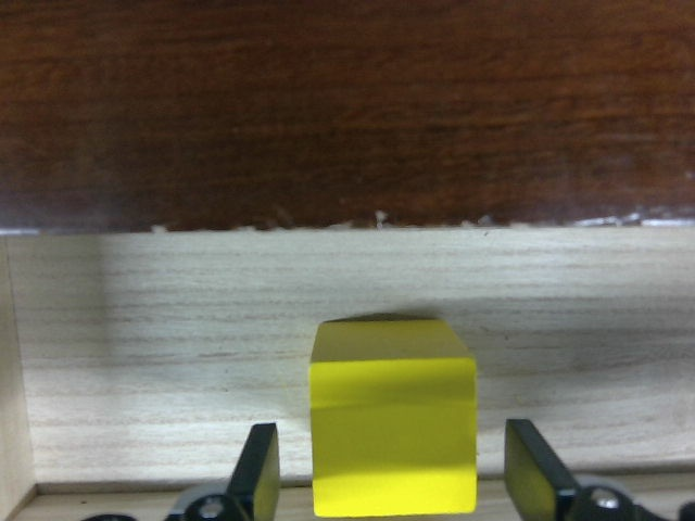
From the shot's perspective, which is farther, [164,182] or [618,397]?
[618,397]

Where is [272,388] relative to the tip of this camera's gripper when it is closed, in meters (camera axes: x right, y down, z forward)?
(-0.043, -0.008, 0.039)

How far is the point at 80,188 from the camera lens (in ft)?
0.336

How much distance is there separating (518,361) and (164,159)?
0.155 metres

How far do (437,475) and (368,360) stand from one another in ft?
0.131

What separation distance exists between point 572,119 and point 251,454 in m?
0.110

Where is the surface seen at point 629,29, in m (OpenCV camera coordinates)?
(0.056, -0.047, 0.101)

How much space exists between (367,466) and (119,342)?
0.111 metres

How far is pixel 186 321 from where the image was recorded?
196 millimetres

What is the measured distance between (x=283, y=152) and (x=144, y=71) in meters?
0.032

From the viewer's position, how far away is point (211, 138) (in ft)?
0.334

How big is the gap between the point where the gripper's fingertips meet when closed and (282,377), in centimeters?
5.6

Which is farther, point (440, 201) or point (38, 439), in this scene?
point (38, 439)

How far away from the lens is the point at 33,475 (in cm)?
20.2

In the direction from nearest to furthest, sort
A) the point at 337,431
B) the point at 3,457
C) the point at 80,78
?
the point at 80,78 → the point at 337,431 → the point at 3,457

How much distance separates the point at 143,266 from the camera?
0.636 ft

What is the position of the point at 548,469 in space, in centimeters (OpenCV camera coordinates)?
(4.7, 4.9, 12.0)

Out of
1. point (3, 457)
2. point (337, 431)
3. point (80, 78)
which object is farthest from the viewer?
point (3, 457)

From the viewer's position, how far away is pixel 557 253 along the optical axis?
0.637ft

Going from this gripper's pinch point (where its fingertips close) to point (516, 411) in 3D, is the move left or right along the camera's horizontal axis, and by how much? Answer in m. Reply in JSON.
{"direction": "right", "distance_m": 0.054}

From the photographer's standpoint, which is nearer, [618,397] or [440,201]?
[440,201]

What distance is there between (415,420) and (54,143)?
115 mm

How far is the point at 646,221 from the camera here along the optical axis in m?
0.104

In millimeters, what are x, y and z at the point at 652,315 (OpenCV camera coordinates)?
(119, 21, 198)

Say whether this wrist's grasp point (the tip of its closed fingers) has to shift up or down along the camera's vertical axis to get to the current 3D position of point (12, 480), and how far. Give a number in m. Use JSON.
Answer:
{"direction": "down", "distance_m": 0.026}

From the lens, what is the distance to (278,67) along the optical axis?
0.101 metres

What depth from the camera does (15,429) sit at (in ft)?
0.634
